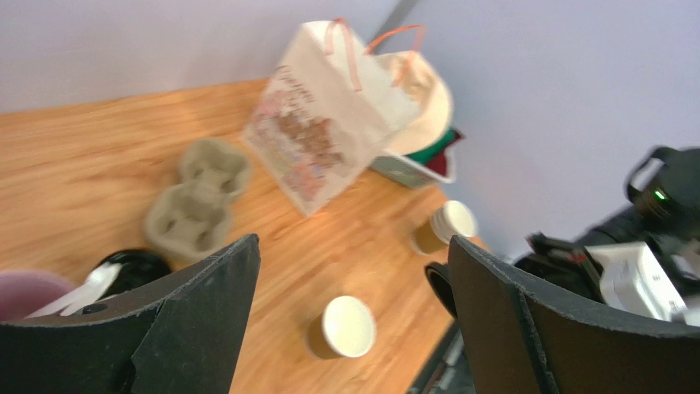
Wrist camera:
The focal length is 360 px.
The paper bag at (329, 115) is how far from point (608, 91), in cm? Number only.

64.3

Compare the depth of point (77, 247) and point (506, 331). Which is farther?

point (77, 247)

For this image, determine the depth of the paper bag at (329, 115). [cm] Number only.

56.2

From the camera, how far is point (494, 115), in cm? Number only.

92.9

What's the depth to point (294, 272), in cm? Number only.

62.0

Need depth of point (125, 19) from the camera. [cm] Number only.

49.7

